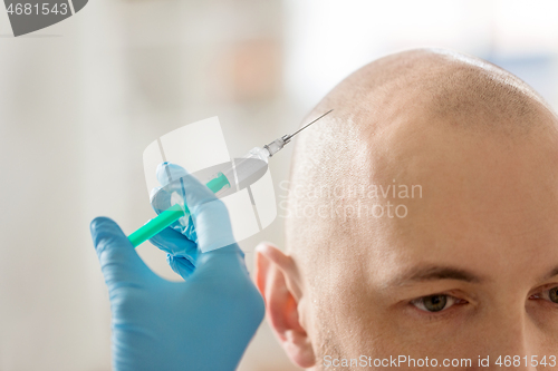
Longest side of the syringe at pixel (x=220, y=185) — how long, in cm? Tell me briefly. The overall length of the syringe at pixel (x=220, y=185) works out to 12.0 centimeters.
